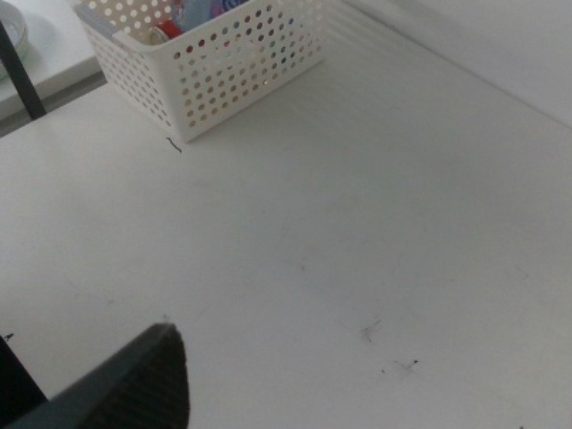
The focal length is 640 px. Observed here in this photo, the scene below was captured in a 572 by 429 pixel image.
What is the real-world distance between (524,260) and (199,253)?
0.333 metres

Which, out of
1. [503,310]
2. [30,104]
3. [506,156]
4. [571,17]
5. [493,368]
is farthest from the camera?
[30,104]

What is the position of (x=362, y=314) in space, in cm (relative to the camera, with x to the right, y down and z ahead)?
(7.3, 9.5, 60.8)

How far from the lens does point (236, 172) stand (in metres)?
0.734

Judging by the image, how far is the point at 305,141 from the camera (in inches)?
29.81

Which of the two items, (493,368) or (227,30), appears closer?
(493,368)

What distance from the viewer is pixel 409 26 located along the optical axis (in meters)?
0.882

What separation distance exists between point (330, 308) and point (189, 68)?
289mm

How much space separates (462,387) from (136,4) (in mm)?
570

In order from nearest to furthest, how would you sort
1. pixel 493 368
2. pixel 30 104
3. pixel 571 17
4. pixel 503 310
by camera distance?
pixel 493 368
pixel 503 310
pixel 571 17
pixel 30 104

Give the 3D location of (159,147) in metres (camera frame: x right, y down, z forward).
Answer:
(-0.147, -0.079, 0.770)

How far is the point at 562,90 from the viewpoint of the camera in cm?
73.4

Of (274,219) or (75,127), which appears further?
(75,127)

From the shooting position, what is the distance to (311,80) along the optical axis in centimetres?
82.7

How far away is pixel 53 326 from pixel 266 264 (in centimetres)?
20.5

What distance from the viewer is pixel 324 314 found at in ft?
2.005

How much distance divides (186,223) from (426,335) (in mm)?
276

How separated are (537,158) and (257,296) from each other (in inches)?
14.37

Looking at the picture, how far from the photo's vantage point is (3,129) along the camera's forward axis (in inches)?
32.94

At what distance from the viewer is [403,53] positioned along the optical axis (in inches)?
33.52

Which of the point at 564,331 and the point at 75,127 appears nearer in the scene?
the point at 564,331

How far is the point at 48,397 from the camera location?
58.5cm

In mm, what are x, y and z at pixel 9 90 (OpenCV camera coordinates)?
(-342, -155, 838)
